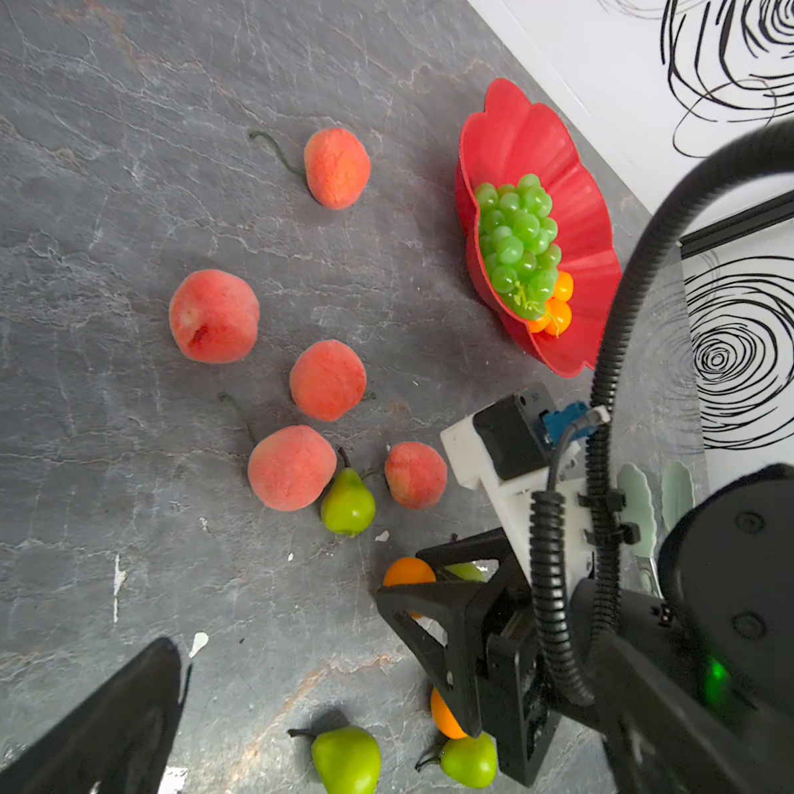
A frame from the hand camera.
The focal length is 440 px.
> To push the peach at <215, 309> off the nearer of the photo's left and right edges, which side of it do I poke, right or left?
right
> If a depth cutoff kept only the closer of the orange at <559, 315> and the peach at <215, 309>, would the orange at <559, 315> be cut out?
yes
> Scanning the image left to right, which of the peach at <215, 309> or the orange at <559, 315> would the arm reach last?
the orange
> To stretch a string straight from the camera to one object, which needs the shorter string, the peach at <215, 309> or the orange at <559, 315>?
the peach
